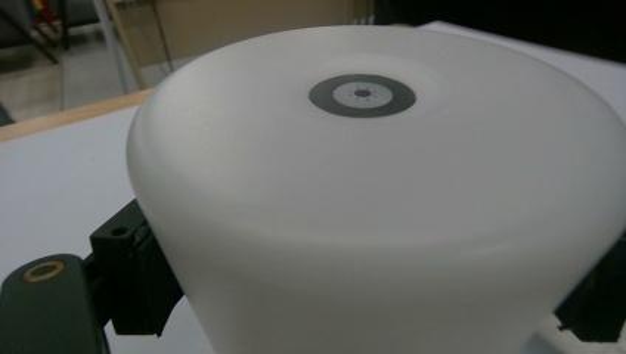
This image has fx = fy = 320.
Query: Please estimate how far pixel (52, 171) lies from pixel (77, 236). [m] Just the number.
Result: 0.10
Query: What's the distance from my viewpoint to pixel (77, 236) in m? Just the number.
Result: 0.21
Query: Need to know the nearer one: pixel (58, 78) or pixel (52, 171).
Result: pixel (52, 171)
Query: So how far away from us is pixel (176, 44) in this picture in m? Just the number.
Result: 1.44
